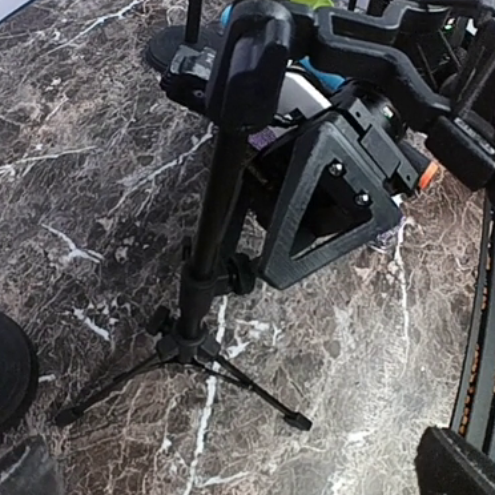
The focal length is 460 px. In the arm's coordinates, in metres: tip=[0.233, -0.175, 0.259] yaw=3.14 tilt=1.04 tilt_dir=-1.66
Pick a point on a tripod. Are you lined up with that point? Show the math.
Tripod: pixel (216, 206)
Spot straight below the gripper: (188, 491)
Gap right in the image ≈ -0.001 m
Gap up in the image ≈ 0.104 m
Image right, in the arm's axes = (cos(yaw), sin(yaw)) = (cos(3.14), sin(3.14)) = (-1.000, 0.002)
Image up, in the arm's axes = (-sin(yaw), cos(yaw)) = (-0.002, -1.000)
Move = gap right · image right + gap up · image up = -0.001 · (-1.000, 0.002) + 0.104 · (-0.002, -1.000) = (0.001, -0.104) m
Target = tip + move = (0.233, -0.175) + (0.001, -0.104) = (0.234, -0.279) m
Length of the move = √(0.001² + (-0.104)²) = 0.104 m
Lined up (within 0.02 m)? 0.104 ≥ 0.02, so no
